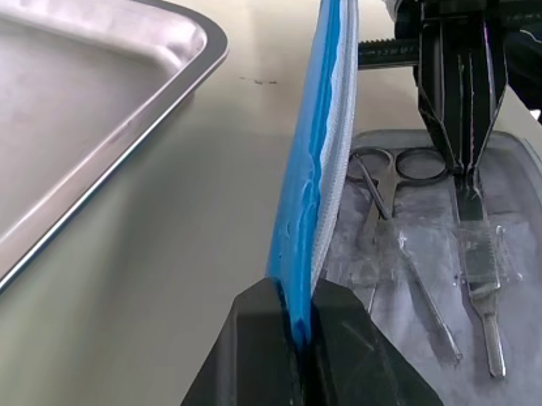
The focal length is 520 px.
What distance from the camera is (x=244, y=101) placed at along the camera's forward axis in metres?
0.268

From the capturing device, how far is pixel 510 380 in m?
0.150

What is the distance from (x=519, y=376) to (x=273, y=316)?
0.364 feet

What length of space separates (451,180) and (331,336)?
0.534 feet

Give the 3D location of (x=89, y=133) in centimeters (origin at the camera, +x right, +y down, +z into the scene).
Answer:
(-8.4, -3.2, 23.5)

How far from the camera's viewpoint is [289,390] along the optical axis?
63mm

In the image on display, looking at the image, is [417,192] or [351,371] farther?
[417,192]

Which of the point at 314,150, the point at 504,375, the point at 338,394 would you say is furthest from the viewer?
the point at 504,375

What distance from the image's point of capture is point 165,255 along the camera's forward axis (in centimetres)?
18.1

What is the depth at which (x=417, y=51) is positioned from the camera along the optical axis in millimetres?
241

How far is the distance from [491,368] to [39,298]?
0.142 meters

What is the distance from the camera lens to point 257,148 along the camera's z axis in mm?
238

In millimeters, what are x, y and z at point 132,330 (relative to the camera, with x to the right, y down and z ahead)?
(-43, 40, 156)

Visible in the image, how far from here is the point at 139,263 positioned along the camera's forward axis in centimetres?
17.7

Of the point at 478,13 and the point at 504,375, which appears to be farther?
the point at 478,13

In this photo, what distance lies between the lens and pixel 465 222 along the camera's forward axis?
0.196m

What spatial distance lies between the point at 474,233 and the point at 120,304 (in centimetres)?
12.8

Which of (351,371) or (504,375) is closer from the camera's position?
(351,371)

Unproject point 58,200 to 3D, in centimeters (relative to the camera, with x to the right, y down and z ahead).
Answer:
(-6.8, -0.1, 15.9)

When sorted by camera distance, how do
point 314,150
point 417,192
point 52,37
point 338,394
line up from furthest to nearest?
1. point 52,37
2. point 417,192
3. point 314,150
4. point 338,394

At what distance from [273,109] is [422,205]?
0.098 metres

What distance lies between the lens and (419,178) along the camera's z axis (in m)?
0.220

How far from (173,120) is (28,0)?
0.134 m
